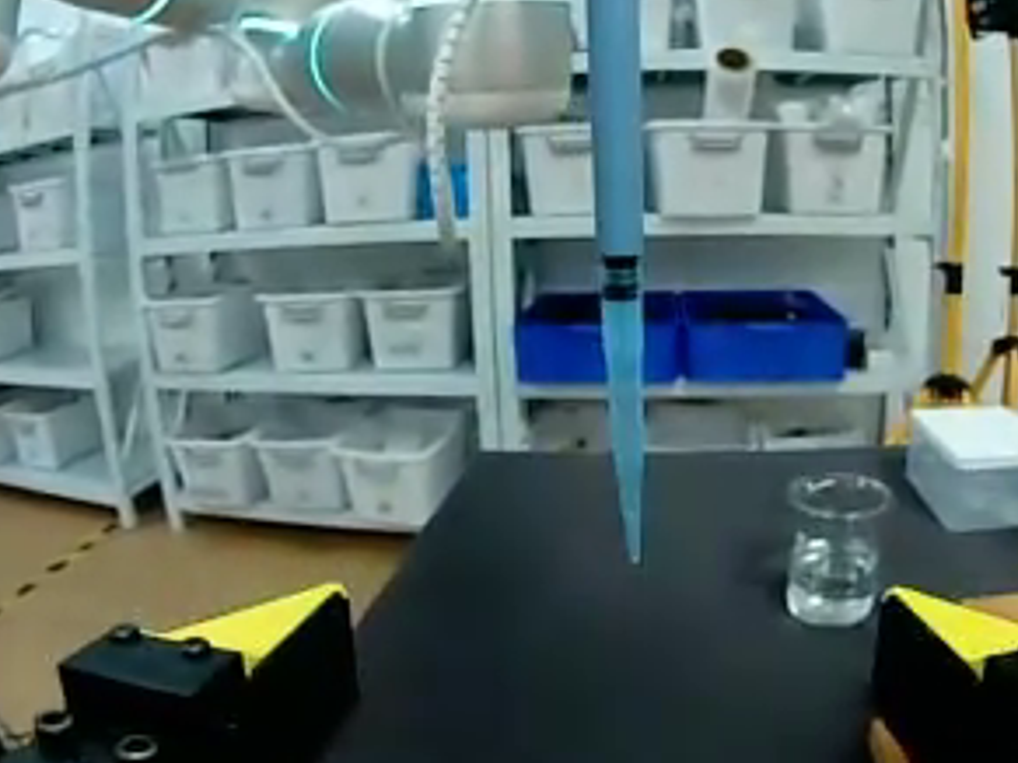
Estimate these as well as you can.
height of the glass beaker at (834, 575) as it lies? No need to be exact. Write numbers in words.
Eight centimetres.
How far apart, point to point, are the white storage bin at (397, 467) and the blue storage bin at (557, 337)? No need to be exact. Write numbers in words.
Fifty-eight centimetres.
